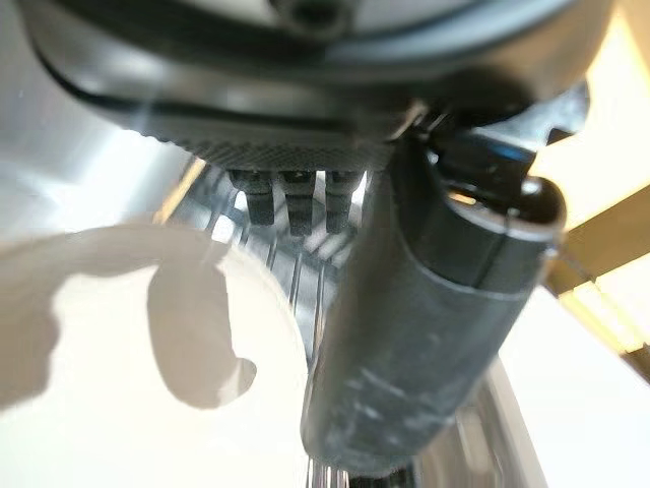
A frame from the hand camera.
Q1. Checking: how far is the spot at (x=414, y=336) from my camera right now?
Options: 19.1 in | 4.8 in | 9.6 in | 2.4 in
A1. 2.4 in

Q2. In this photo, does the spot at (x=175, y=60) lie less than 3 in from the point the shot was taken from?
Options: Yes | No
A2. Yes

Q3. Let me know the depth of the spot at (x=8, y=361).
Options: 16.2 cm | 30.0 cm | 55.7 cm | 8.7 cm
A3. 8.7 cm

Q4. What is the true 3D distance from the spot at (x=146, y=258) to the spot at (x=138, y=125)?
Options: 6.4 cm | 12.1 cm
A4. 6.4 cm

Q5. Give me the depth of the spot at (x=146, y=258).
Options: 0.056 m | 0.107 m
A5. 0.107 m

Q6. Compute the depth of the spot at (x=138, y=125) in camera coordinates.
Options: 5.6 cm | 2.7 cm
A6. 5.6 cm

